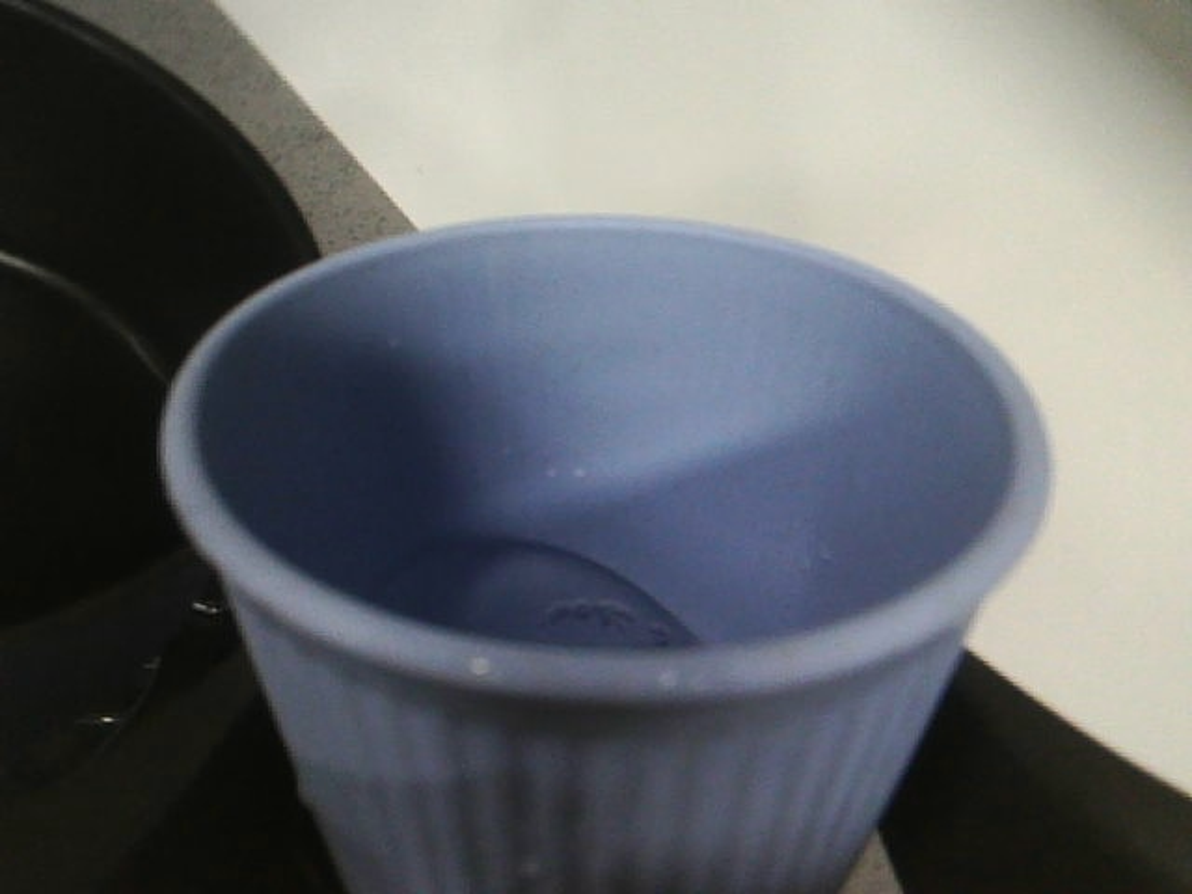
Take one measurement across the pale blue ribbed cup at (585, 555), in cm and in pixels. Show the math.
Real size ≈ 6.0 cm
Edges: (202, 555), (1019, 555)
Size in the image = 1019 - 202 = 817 px
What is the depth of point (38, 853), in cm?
6.7
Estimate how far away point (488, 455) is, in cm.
12.9
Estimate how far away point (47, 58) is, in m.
0.238
